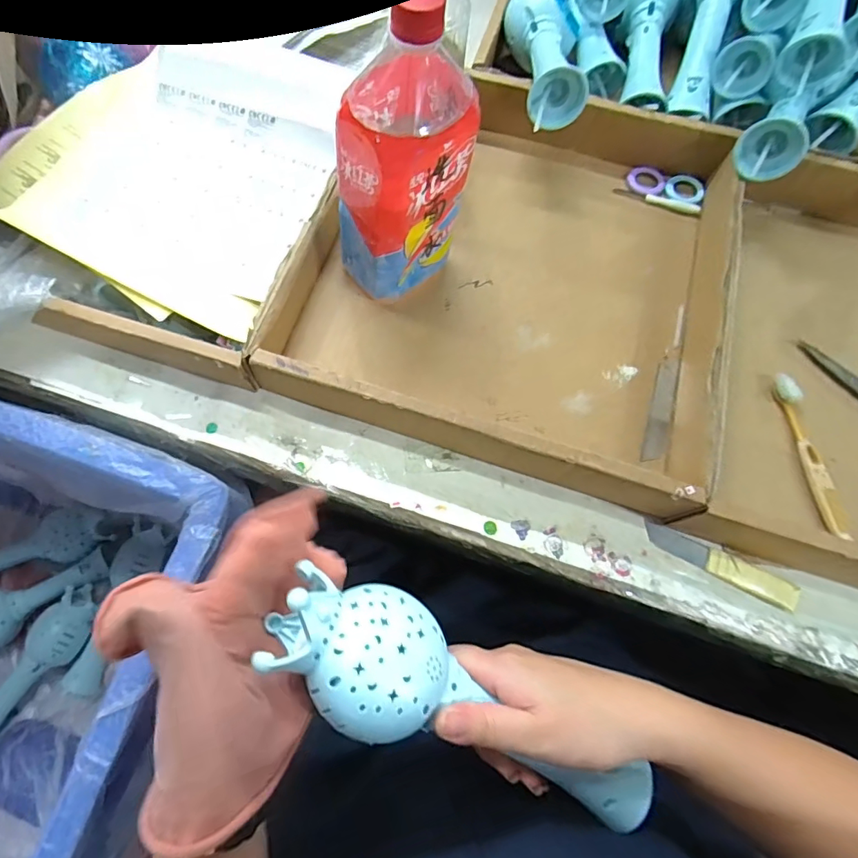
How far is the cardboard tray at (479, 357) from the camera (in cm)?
44.9
